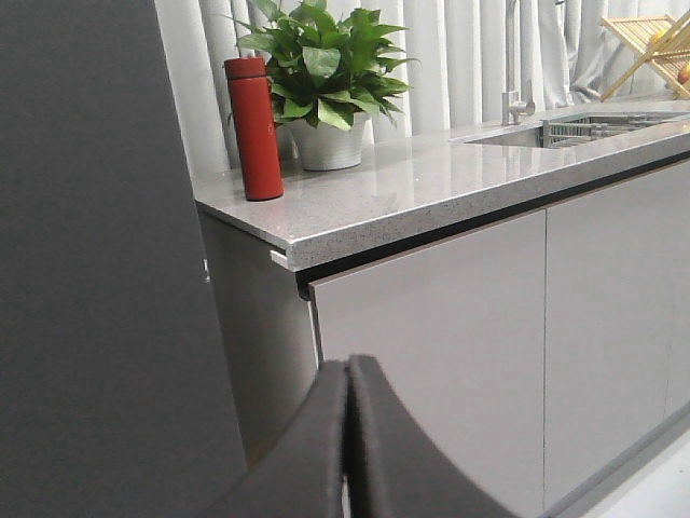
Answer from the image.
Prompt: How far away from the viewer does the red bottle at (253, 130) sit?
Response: About 84.9 centimeters.

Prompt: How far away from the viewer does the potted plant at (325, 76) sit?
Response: About 94.3 centimeters.

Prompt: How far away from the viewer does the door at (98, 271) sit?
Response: About 52.9 centimeters.

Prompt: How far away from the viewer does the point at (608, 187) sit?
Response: About 100.6 centimeters.

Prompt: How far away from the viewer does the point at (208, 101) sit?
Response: About 120.8 centimeters.

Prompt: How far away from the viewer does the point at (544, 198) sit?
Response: About 93.7 centimeters.

